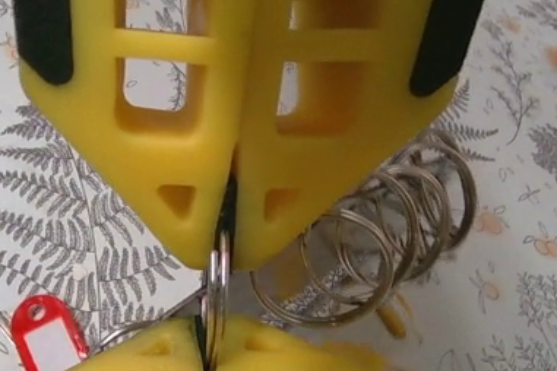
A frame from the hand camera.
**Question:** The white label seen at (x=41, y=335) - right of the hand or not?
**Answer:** nope

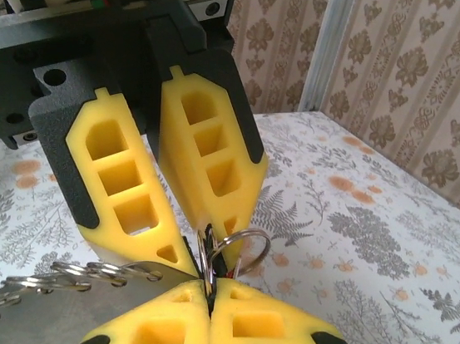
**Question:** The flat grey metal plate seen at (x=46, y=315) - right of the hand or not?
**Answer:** nope

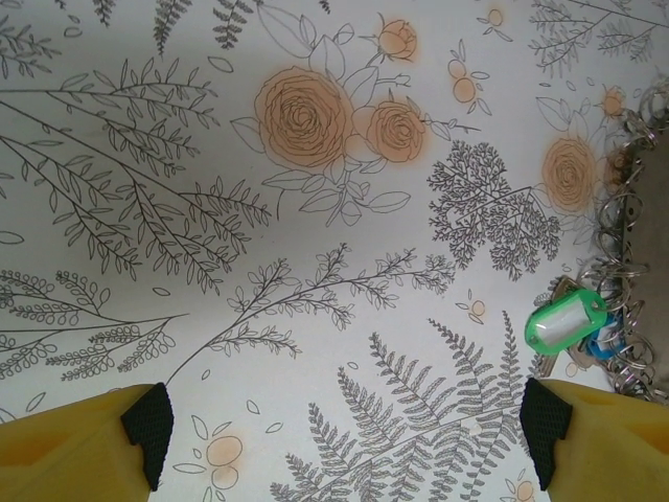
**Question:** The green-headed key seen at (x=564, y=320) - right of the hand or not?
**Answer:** yep

